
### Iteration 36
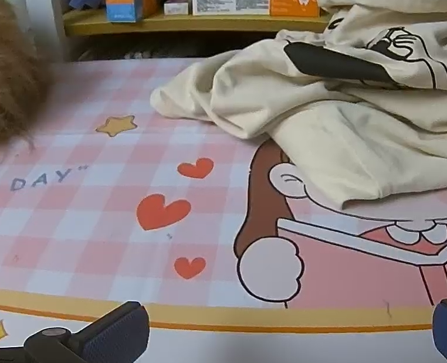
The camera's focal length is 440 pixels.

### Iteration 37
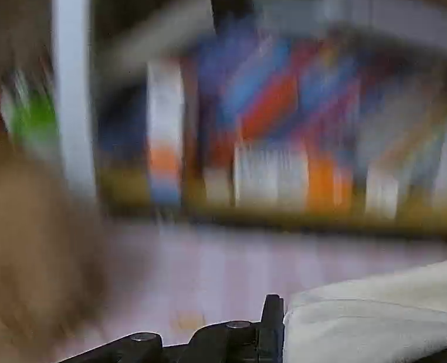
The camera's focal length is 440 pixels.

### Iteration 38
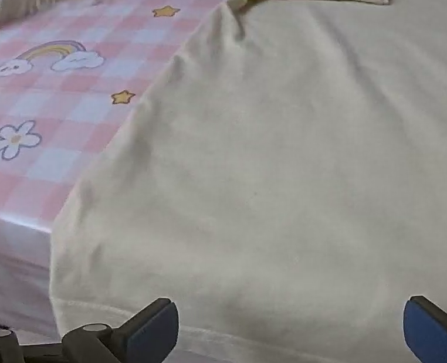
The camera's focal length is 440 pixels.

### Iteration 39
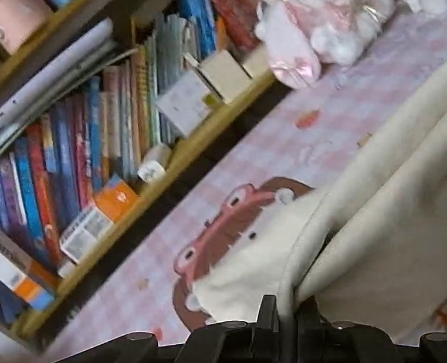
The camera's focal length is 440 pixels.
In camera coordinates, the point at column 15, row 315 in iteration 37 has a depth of 31.5 centimeters.
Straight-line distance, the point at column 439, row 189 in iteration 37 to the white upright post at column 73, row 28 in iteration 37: 49.7 centimeters.
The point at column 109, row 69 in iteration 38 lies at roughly 31.0 centimeters from the camera.
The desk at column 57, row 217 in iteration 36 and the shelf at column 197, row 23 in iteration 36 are 29.9 centimeters apart.
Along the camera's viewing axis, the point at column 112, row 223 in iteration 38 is 20.4 centimeters out.
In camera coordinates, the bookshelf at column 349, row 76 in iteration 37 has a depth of 51.8 centimeters.
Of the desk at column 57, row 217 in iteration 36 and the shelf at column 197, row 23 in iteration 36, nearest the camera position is the desk.
